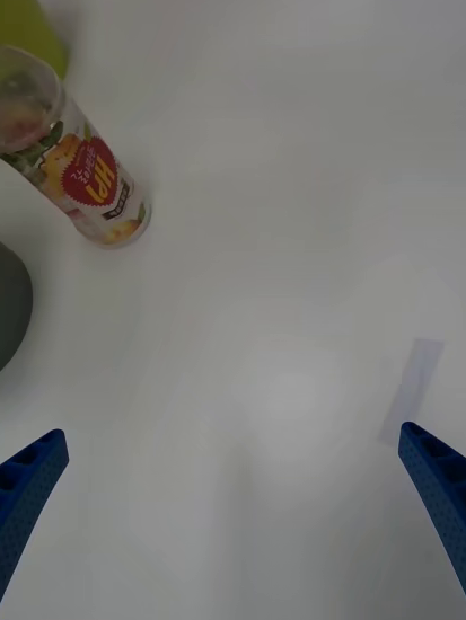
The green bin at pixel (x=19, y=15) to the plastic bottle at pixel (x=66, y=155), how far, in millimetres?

Taking depth into account, the green bin at pixel (x=19, y=15) and the plastic bottle at pixel (x=66, y=155) are 229 millimetres apart.

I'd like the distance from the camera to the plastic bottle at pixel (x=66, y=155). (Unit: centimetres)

The plastic bottle at pixel (x=66, y=155) sits 29.5 centimetres from the camera.

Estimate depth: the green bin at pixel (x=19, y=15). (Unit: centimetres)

The camera sees the green bin at pixel (x=19, y=15) at a depth of 41.6 centimetres.

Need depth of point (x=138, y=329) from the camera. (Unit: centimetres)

Seen from the camera, point (x=138, y=329) lies at a depth of 37.4 centimetres.

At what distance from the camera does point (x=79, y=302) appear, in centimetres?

Point (x=79, y=302) has a depth from the camera of 39.5 centimetres.

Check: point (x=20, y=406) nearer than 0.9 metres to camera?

Yes

